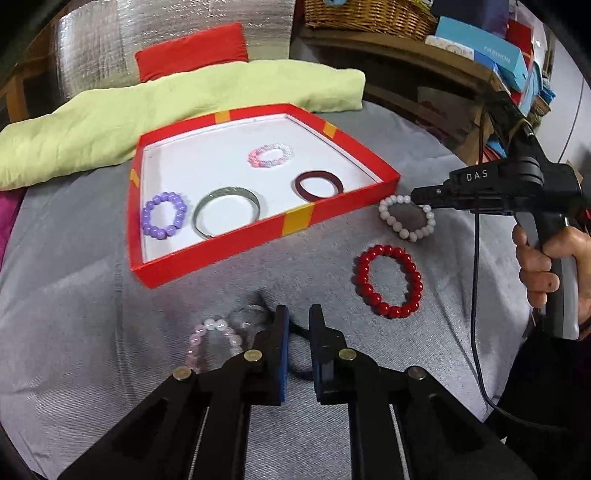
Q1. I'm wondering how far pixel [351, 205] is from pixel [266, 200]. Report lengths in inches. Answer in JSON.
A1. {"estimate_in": 3.2}

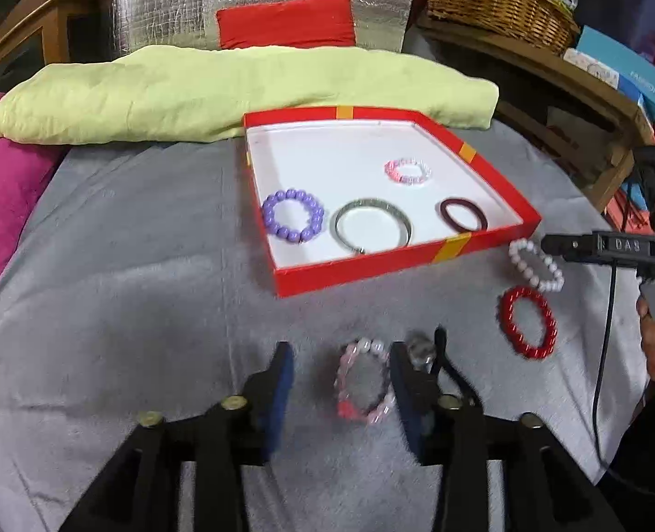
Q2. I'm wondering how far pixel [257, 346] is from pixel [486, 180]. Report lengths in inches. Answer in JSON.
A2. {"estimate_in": 12.1}

